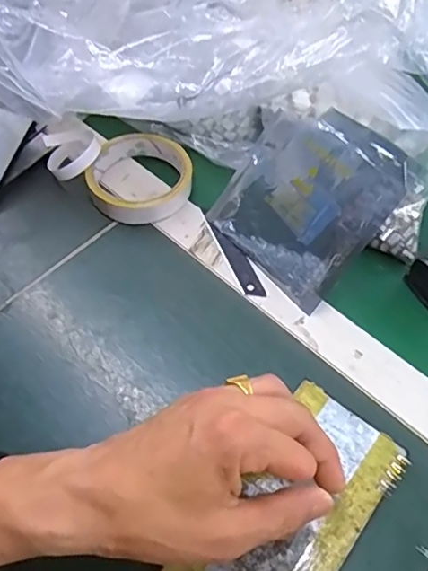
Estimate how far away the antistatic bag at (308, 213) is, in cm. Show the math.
Edge pixels: (366, 127), (256, 262)
True span ≈ 13.5 cm
Apparent span = √((366 - 256)² + (262 - 127)²) = 174 px
Focal length ≈ 530 px
Distance from the camera = focal length × true span / apparent span = 530 × 13.5 / 174 = 41.1 cm
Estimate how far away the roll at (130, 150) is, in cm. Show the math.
Edge pixels: (83, 174), (193, 174)
True span ≈ 9.7 cm
Apparent span = 193 - 83 = 110 px
Distance from the camera = focal length × true span / apparent span = 530 × 9.7 / 110 = 46.7 cm
